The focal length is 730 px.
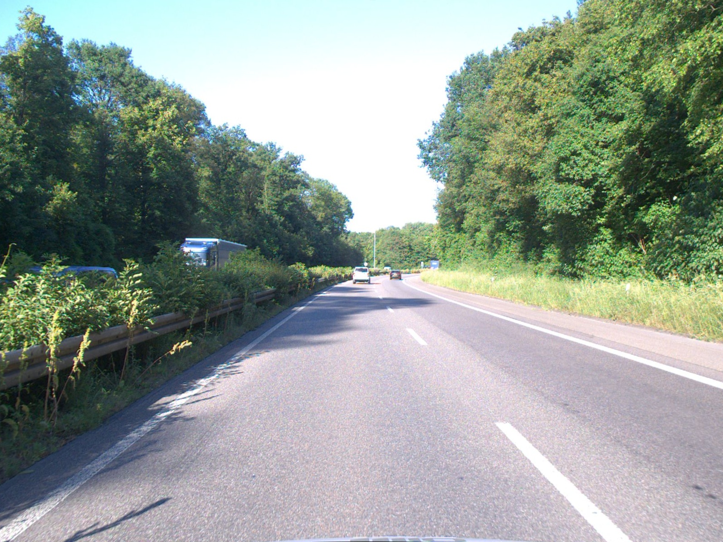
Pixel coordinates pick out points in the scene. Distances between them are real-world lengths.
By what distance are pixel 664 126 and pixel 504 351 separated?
15.8 metres

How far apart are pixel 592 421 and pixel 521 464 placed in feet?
6.46

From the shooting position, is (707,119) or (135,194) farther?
(135,194)

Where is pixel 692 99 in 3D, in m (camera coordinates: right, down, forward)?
(9.61, -4.75, 21.02)

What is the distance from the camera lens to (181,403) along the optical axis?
8408 mm

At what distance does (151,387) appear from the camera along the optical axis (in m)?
9.49

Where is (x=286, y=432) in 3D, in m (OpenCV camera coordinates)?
(-0.71, 1.46, 6.96)

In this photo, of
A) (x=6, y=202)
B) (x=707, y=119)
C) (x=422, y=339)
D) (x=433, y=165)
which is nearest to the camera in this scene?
(x=422, y=339)

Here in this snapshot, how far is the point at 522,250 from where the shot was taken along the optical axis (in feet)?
173

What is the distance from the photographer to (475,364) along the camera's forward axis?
12.0m

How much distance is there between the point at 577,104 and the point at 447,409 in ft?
87.2

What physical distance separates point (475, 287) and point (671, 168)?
23.8 metres

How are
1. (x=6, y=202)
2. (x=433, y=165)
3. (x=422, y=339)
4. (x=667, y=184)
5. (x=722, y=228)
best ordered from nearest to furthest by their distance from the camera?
(x=422, y=339), (x=722, y=228), (x=667, y=184), (x=6, y=202), (x=433, y=165)

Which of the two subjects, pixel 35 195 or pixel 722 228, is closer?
pixel 722 228

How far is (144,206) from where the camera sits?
72281mm

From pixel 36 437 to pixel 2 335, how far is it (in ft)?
3.32

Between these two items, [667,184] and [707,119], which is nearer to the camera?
[707,119]

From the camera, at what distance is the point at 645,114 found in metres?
26.8

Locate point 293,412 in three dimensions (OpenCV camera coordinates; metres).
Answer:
(-0.74, 1.47, 7.98)

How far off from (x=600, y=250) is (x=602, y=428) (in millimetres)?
28709

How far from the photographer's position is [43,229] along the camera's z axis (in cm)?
4515

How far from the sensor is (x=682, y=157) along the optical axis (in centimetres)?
2654

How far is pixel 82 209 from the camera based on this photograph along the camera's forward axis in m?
51.4
